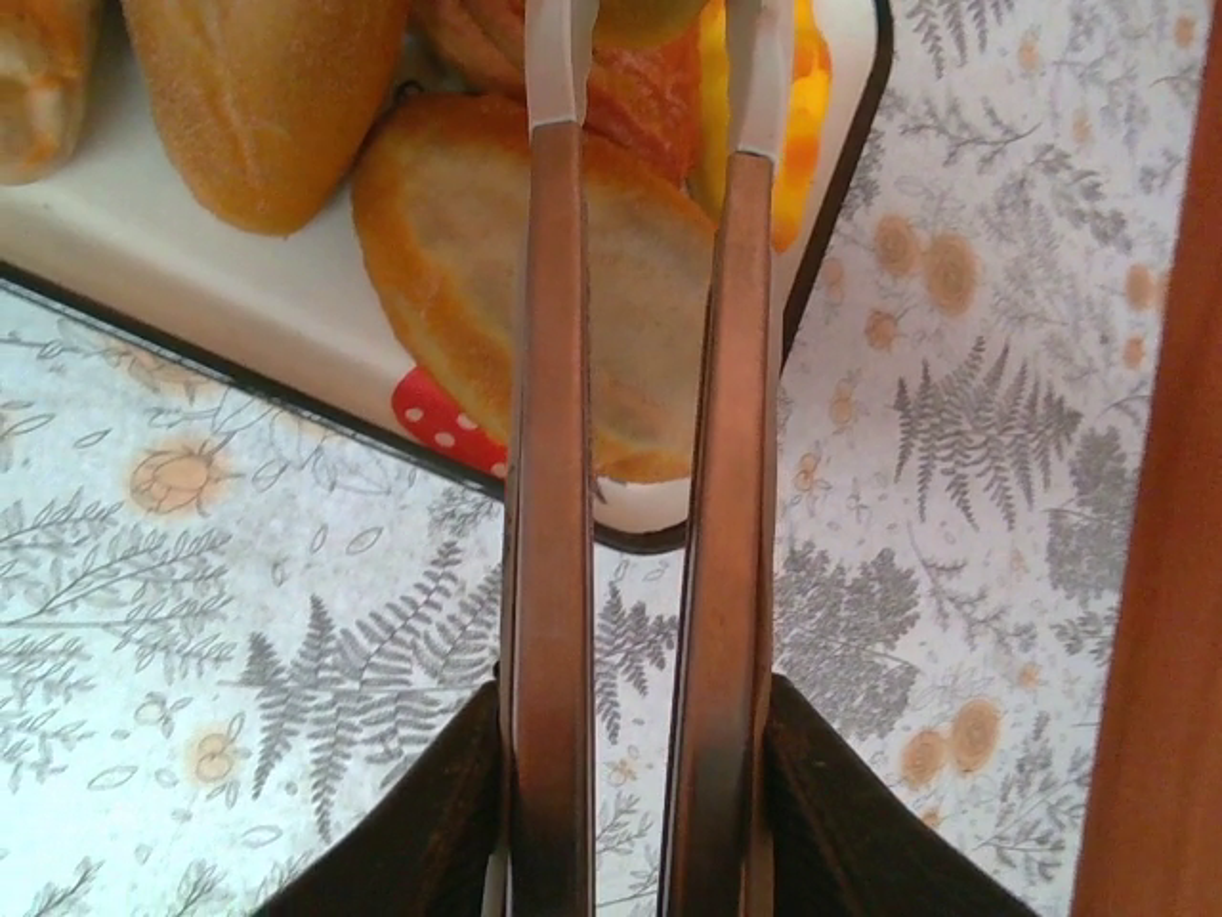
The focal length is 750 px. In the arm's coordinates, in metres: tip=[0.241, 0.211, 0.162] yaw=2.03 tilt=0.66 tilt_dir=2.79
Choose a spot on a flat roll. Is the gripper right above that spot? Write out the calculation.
Flat roll: pixel (449, 249)
Where the gripper would land: (629, 714)
Error right in the image ≈ 0.010 m, ignoring height (the point only appears left of the landing spot because of the viewpoint)
Error up in the image ≈ 0.085 m
Image right, in the arm's axes = (cos(yaw), sin(yaw)) = (cos(2.03), sin(2.03)) = (-0.443, 0.896)
Image up, in the arm's axes = (-sin(yaw), cos(yaw)) = (-0.896, -0.443)
Move = error right * image right + error up * image up = 0.010 * (-0.443, 0.896) + 0.085 * (-0.896, -0.443) = (-0.081, -0.029) m
Target = tip + move = (0.241, 0.211) + (-0.081, -0.029) = (0.160, 0.182) m
Distance to move = sqrt((-0.081)^2 + (-0.029)^2) = 0.086 m
Lined up (within 0.02 m)? 0.086 >= 0.02, so no
